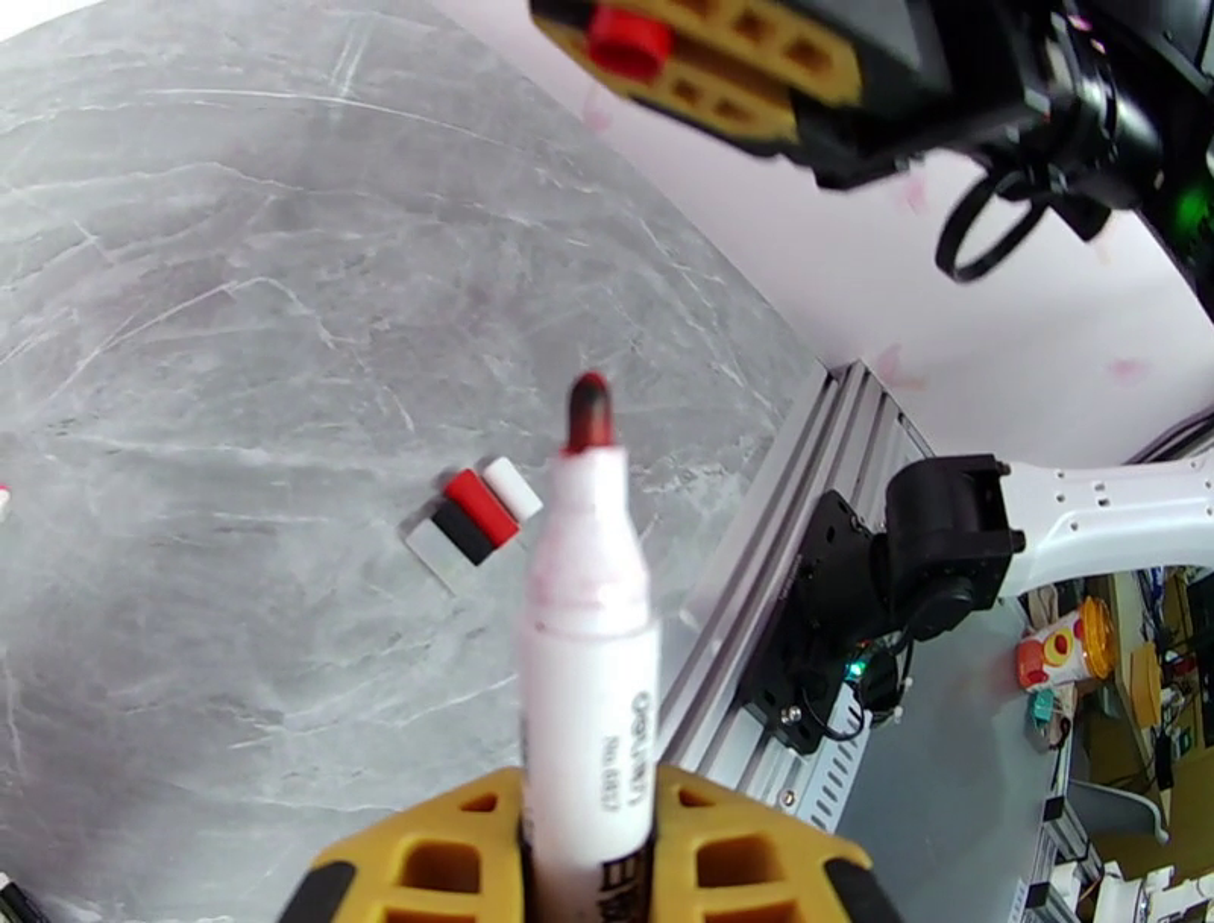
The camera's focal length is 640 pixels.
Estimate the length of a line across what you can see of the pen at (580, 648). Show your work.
Physical size: about 1.4 cm
Opposite edges: (519, 648), (659, 648)
Apparent size = 659 - 519 = 140 px
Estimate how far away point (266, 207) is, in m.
0.305
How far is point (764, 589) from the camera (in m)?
0.384
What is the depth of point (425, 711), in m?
0.248
